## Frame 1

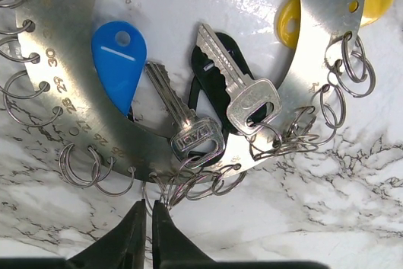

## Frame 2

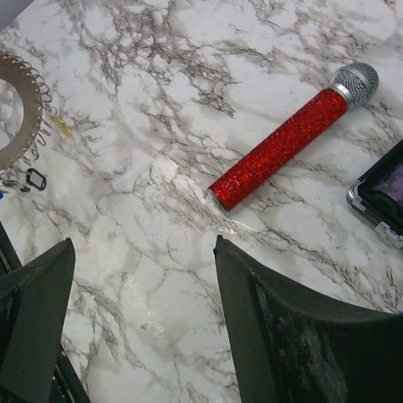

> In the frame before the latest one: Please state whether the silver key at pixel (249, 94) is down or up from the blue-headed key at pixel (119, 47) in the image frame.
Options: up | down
down
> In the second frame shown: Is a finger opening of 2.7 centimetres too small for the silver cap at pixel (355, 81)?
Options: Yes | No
Yes
